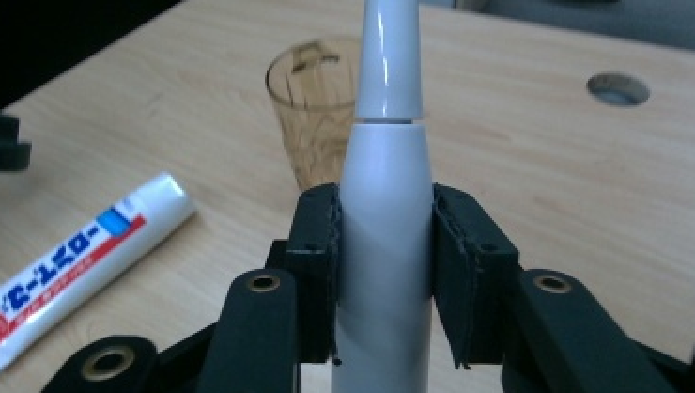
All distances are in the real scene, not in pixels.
- What's the length of the vector from the spot at pixel (x=515, y=79) to the spot at pixel (x=500, y=46)?
- Approx. 0.060 m.
- Please determine how far apart the spot at pixel (x=641, y=40) and the spot at pixel (x=339, y=375) are.
- Approx. 1.660 m.
- I want to know how far the spot at pixel (x=547, y=102) is from the camera.
- Approx. 0.357 m.
- In terms of distance to the camera, which is greater: the spot at pixel (x=282, y=151) or the spot at pixel (x=500, y=46)?
- The spot at pixel (x=500, y=46).
- In terms of distance to the camera, which is greater: the spot at pixel (x=641, y=40) or the spot at pixel (x=656, y=330)?
- The spot at pixel (x=641, y=40).
- Find the depth of the spot at pixel (x=339, y=375).
- Approx. 0.099 m.
- How much distance separates the camera from the spot at pixel (x=515, y=79)?
- Approx. 0.382 m.
